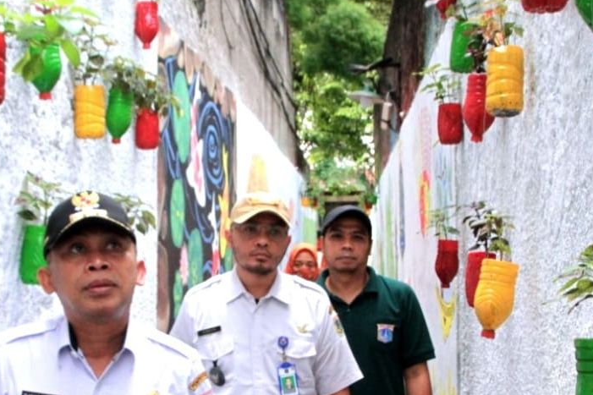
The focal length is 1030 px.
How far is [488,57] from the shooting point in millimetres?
3584

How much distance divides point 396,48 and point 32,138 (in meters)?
7.61

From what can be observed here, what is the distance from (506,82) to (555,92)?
325 millimetres

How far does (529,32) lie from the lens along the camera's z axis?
3623mm

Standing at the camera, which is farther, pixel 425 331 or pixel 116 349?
pixel 425 331

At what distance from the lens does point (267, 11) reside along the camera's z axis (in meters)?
13.4

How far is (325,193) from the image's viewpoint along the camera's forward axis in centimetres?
1972

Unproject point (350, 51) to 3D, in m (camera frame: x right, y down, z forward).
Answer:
(0.86, -2.33, 16.52)

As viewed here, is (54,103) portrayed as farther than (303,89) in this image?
No

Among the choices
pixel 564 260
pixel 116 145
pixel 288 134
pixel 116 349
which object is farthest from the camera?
pixel 288 134

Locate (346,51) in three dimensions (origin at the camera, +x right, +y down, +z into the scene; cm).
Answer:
(80, -234, 1661)

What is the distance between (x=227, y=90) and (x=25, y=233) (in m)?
5.66

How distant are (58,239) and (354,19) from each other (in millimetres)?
14370

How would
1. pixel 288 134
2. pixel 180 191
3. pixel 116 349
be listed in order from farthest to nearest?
pixel 288 134
pixel 180 191
pixel 116 349

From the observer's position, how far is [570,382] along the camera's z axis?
2832mm

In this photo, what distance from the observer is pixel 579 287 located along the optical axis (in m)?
2.13

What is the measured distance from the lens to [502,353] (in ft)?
13.1

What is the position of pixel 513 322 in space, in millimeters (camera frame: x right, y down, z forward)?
(774, 448, 3733)

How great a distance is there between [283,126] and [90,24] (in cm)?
1116

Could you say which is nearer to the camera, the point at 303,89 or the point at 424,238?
the point at 424,238

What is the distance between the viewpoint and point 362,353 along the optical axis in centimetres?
411

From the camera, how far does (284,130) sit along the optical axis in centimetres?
1553

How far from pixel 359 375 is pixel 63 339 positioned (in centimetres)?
145
